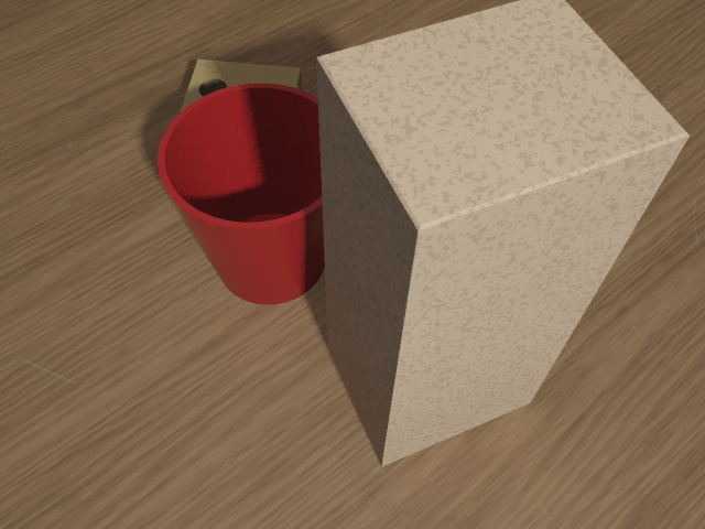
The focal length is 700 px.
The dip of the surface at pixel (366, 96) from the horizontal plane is 0 degrees.
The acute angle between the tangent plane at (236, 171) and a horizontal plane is 81 degrees.
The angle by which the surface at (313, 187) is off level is 81 degrees.
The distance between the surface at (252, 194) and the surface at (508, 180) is 22.0 cm.
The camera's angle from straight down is 33 degrees.
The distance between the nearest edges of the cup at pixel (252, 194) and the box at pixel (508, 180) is 2.0 cm.
